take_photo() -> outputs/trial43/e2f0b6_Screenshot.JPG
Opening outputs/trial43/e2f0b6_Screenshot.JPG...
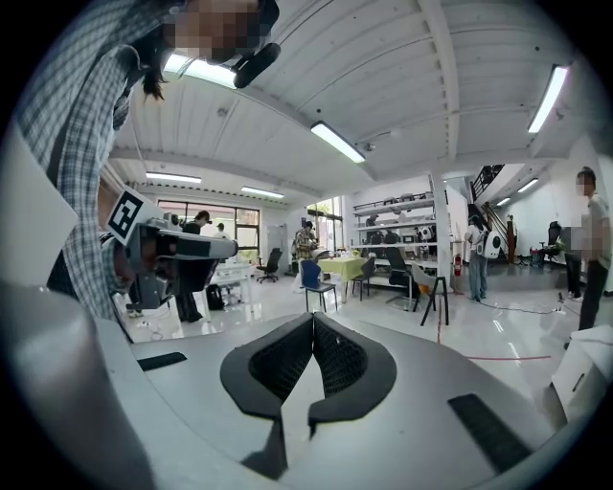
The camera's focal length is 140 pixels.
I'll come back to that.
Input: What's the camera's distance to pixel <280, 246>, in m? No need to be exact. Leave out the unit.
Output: 5.2
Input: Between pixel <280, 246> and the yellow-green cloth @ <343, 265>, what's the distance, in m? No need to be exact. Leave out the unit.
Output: 3.3
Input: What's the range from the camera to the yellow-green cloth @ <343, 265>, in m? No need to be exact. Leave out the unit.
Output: 2.4
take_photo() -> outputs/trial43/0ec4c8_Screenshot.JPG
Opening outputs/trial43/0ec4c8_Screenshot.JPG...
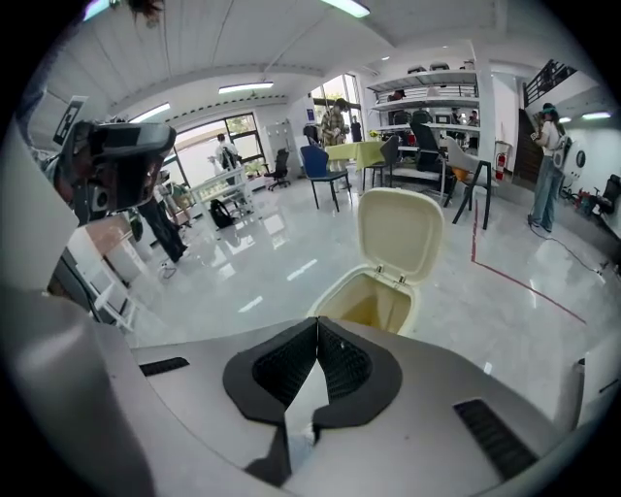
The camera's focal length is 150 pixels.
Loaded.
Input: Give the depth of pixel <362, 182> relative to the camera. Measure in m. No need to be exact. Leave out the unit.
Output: 2.0
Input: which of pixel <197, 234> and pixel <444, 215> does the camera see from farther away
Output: pixel <197, 234>
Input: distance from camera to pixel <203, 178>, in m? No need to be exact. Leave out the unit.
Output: 3.5
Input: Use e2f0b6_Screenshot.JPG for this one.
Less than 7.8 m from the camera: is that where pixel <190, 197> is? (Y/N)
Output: Y
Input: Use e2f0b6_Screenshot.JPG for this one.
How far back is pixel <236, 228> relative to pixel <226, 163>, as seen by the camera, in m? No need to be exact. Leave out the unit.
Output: 2.2
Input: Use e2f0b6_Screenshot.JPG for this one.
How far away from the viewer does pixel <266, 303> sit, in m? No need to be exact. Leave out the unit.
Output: 2.5
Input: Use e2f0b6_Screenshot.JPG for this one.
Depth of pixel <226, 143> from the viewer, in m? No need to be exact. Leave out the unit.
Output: 2.0
